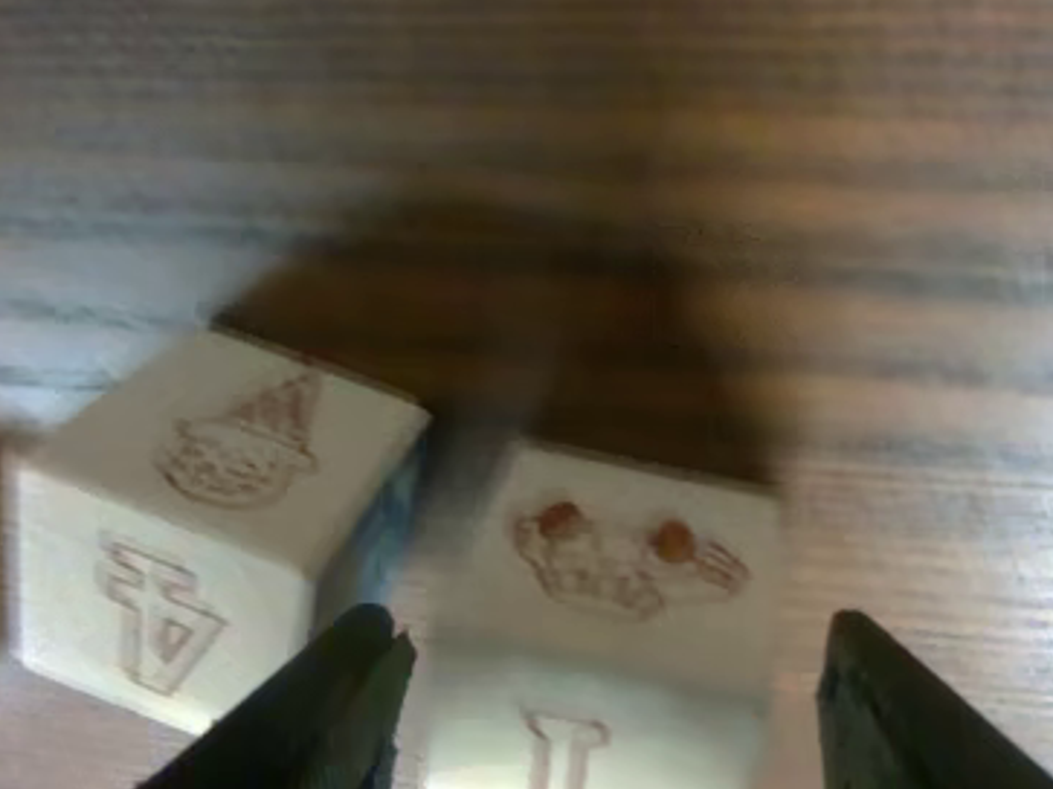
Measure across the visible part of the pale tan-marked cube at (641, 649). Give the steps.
Physical size ≈ 3.0 cm
Opposite edges: (438, 634), (771, 659)
Apparent size = sqrt((771 - 438)^2 + (659 - 634)^2) = 334 px
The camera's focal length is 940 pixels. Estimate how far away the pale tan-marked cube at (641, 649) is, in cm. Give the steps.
Distance = focal length * physical size / apparent size = 940 * 3.0 / 334 = 8.4 cm
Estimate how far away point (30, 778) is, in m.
0.16
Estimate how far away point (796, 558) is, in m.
0.11
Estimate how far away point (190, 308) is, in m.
0.11
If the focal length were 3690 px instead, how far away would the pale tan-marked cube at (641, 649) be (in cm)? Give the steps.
Distance = focal length * physical size / apparent size = 3690 * 3.0 / 334 = 33.1 cm
